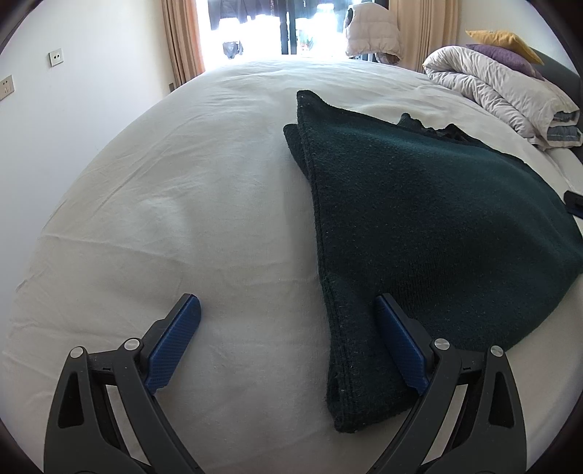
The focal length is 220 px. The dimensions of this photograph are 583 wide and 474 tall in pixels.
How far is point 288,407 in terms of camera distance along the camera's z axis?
0.291 feet

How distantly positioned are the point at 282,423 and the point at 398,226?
0.475ft

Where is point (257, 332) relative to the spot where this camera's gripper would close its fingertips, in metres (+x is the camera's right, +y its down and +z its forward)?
(-0.015, 0.020, -0.014)

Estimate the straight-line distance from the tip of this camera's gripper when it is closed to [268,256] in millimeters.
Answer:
30

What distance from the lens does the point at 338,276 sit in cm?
12.5

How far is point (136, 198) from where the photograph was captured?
0.632 feet

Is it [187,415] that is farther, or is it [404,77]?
[404,77]

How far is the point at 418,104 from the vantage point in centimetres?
43.5

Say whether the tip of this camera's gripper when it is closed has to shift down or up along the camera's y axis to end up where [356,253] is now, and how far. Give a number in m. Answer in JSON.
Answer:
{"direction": "up", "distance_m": 0.023}

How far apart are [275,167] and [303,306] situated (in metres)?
0.142

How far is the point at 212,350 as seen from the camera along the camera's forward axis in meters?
0.108

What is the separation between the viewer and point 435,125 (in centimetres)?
34.2

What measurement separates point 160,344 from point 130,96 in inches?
68.14

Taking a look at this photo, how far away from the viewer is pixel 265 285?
0.445 ft

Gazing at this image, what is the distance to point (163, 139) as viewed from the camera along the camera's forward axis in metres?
0.271

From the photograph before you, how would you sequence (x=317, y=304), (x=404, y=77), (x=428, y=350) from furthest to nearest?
(x=404, y=77), (x=317, y=304), (x=428, y=350)

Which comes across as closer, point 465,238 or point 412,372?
point 412,372

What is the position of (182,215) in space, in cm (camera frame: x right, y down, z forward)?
(-8.7, -1.7, 17.6)

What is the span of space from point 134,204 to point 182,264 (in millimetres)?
104

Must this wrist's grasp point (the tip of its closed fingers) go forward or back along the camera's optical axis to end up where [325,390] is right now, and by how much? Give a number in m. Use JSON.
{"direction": "back", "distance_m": 0.036}

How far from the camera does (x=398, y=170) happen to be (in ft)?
0.586

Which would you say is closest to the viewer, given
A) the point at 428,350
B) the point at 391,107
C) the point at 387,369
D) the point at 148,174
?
the point at 428,350

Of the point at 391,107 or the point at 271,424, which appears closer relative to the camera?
the point at 271,424

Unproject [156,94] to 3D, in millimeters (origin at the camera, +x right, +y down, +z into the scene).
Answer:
(-1030, -1120, 1321)

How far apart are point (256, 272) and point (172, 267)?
0.202 ft

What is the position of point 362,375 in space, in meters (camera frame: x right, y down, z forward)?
(0.037, 0.066, 0.087)

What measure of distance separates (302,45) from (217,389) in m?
2.822
